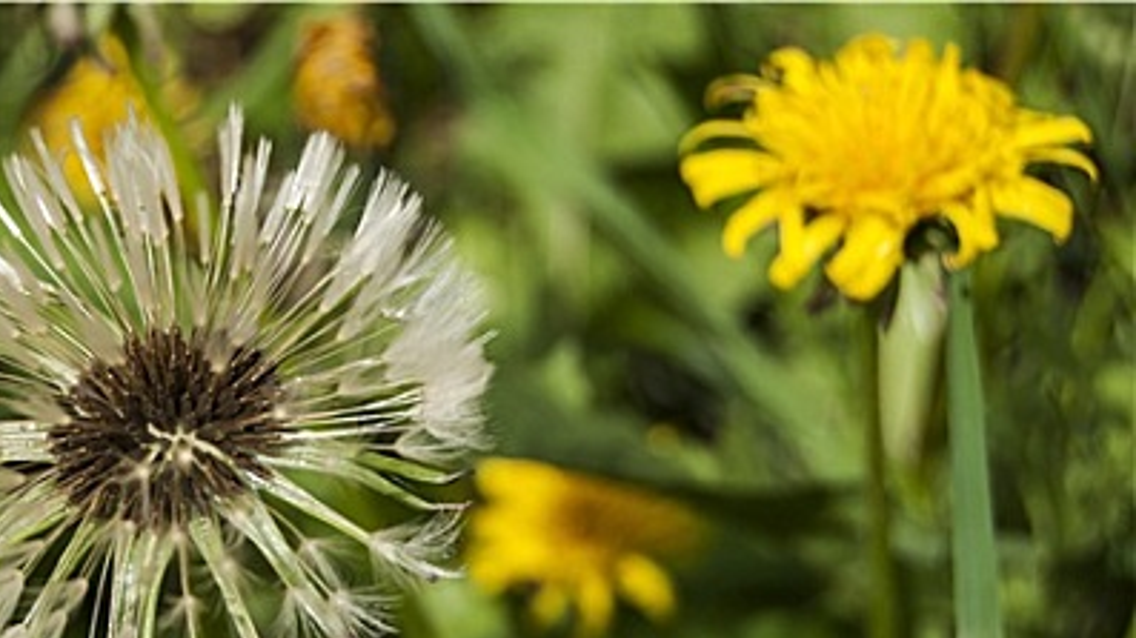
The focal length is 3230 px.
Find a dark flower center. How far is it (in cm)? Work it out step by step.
Pixel: (167, 427)
Edges: (55, 479), (276, 379)
Apparent size = sqrt((276 - 55)^2 + (479 - 379)^2) = 243 px
Actual size: about 1.7 cm
Depth = focal length * actual size / apparent size = 3230 * 1.7 / 243 = 22.6 cm
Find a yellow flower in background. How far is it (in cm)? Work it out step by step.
Pixel: (877, 158)
Edges: (682, 164), (1085, 155)
Apparent size = sqrt((1085 - 682)^2 + (164 - 155)^2) = 403 px
Actual size: about 3.3 cm
Depth = focal length * actual size / apparent size = 3230 * 3.3 / 403 = 26.4 cm
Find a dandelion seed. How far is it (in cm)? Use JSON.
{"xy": [167, 421], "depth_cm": 22.0}
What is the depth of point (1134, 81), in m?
0.34
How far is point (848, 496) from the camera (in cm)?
32.0
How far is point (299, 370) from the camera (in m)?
0.23
